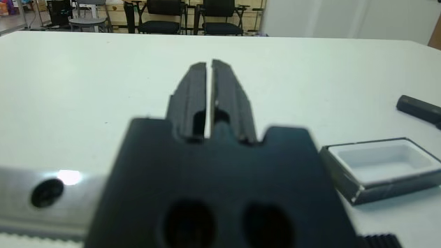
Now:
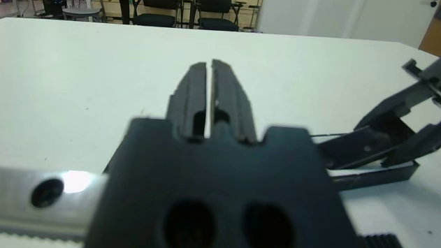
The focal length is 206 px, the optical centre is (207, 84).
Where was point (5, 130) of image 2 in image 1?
[24, 147]
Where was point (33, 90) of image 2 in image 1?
[49, 104]
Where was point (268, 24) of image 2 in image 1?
[272, 26]
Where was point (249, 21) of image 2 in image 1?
[253, 24]
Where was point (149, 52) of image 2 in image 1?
[160, 61]
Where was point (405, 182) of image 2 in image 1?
[435, 189]
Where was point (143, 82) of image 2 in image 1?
[157, 92]
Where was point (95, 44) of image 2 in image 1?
[106, 54]
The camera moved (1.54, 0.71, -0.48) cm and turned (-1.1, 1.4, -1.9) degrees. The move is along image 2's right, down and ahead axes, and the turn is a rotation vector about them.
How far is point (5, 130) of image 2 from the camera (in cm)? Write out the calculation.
Match in image 1: (24, 147)
Lens distortion: too large to triangulate
Depth: about 21.7 cm
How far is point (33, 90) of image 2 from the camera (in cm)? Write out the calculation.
Match in image 1: (49, 104)
Lens distortion: small
With the camera's turn undone = (49, 104) rotated by (1.1, -1.4, 1.9) degrees = (41, 95)
Disparity in x = 41 - 33 = 8 px, too small to triangulate
Depth: about 29.4 cm
